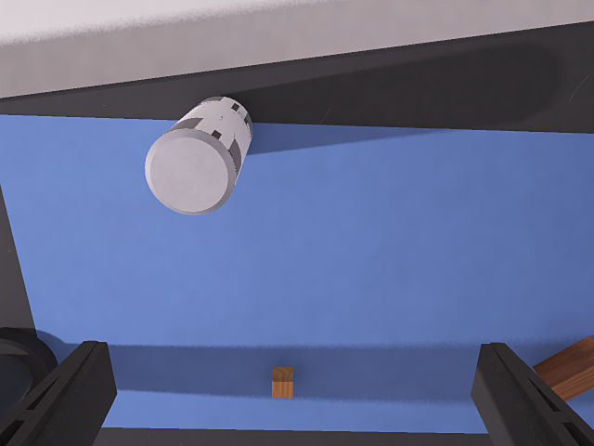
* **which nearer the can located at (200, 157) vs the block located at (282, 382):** can
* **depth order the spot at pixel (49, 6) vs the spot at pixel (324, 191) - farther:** spot at pixel (49, 6)
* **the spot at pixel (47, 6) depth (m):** 1.146
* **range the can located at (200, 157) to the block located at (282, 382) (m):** 0.296
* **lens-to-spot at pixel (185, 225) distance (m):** 0.419
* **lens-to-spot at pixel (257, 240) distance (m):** 0.426
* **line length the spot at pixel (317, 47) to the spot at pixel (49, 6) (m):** 0.694
